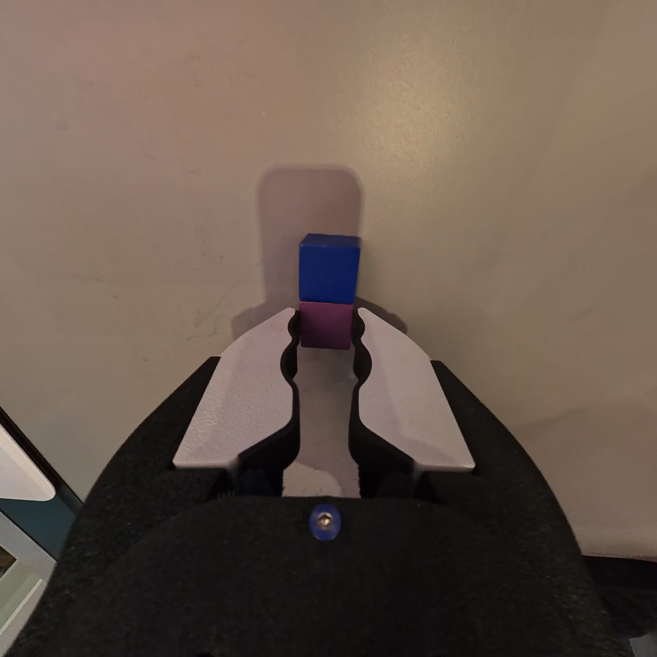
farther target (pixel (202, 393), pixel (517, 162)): pixel (517, 162)
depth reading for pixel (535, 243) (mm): 128
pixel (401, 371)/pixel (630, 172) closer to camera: pixel (401, 371)
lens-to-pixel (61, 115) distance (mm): 120
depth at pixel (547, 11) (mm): 93
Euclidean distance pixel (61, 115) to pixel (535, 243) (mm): 219
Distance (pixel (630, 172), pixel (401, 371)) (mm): 127
